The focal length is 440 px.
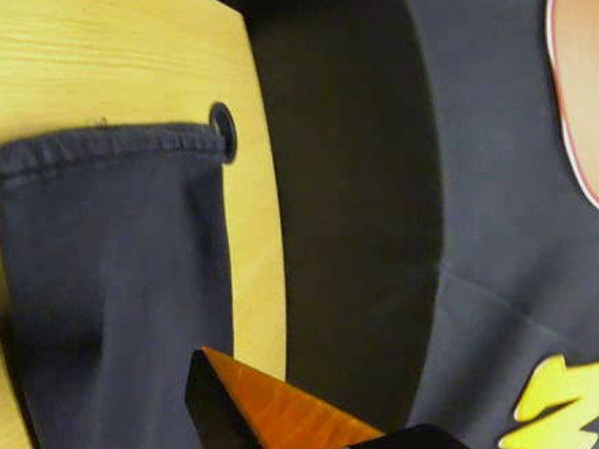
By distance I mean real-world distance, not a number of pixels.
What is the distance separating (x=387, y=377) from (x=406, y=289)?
109 mm

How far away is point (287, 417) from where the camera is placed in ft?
0.364

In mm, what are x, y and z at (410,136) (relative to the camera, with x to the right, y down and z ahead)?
(102, -80, 368)

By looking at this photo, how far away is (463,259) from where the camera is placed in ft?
1.253

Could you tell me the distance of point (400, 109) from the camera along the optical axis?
0.365m

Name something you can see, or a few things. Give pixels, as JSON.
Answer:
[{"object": "jeans", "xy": [120, 291]}]

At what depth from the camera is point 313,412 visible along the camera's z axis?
0.114 metres

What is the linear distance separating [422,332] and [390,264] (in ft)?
0.274

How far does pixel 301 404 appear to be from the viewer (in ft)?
0.389

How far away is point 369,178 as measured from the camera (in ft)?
1.285

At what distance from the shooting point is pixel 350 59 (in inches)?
14.63

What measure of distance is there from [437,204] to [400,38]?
0.158 meters

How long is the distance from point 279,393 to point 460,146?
302 mm

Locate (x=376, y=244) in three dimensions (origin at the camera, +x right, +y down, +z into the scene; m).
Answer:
(0.073, 0.021, 0.401)

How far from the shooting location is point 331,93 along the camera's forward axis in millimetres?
388
